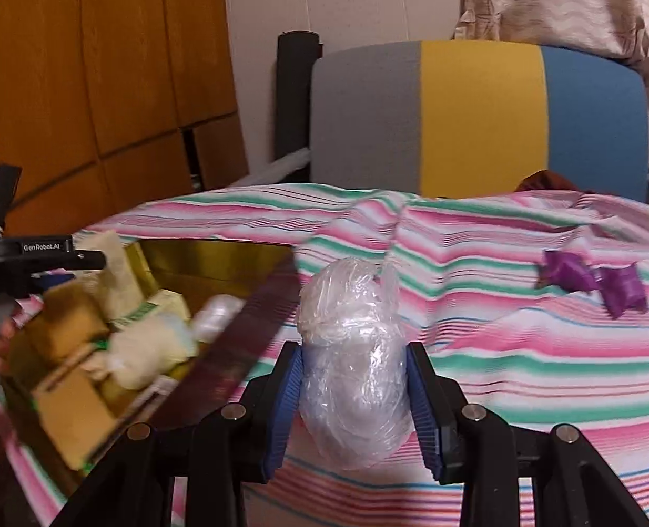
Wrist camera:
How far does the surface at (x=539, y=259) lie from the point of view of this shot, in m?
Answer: 0.306 meters.
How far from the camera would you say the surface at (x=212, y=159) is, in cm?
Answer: 127.6 centimeters.
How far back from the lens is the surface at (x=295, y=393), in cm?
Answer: 10.3 centimeters.
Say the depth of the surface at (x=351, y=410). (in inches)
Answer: 3.7 inches.
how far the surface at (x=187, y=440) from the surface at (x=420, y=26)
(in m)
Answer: 1.301 meters.
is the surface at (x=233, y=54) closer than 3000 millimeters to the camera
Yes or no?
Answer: Yes.
